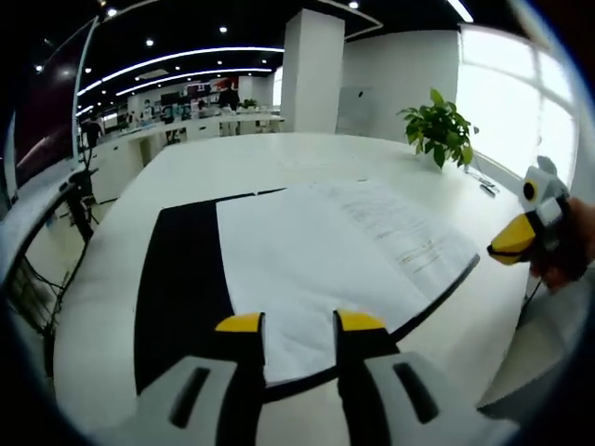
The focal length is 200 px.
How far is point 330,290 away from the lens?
0.19m

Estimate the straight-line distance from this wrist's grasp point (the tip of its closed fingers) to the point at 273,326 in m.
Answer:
0.05

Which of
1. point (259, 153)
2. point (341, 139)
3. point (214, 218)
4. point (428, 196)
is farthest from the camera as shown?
point (341, 139)

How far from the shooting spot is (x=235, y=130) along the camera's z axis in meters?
4.14

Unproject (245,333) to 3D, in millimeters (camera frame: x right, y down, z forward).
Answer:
(-27, 55, 83)

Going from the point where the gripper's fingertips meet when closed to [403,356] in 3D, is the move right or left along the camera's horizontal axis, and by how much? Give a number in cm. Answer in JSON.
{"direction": "right", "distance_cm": 3.6}

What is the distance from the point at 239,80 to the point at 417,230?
7.29 m

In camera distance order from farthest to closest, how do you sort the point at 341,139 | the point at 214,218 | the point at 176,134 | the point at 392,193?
1. the point at 176,134
2. the point at 341,139
3. the point at 392,193
4. the point at 214,218

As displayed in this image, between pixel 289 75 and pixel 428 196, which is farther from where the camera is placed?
pixel 289 75

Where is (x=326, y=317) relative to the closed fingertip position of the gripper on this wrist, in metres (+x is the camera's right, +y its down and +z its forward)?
(0.021, 0.027, 0.045)

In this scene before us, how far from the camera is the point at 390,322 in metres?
0.15

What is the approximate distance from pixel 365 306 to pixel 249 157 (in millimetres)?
527

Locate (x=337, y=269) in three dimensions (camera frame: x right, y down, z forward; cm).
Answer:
(4.1, 5.1, 20.8)

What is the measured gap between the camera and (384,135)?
2638 mm

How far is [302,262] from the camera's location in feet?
0.71

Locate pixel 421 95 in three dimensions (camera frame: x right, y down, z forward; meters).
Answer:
(1.675, -1.756, 1.861)

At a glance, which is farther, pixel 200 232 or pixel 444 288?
pixel 200 232

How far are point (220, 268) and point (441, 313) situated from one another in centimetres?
25.7

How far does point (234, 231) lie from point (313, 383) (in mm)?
209

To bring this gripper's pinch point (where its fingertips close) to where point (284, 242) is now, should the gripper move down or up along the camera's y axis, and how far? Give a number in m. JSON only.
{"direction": "up", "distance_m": 0.035}

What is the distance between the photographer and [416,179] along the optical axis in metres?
0.53

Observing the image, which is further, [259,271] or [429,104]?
[429,104]

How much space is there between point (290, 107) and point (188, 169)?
2602mm

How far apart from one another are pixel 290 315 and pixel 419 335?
0.432ft

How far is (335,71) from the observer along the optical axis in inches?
89.43

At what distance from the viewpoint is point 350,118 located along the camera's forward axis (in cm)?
316.0

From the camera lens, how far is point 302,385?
111 millimetres
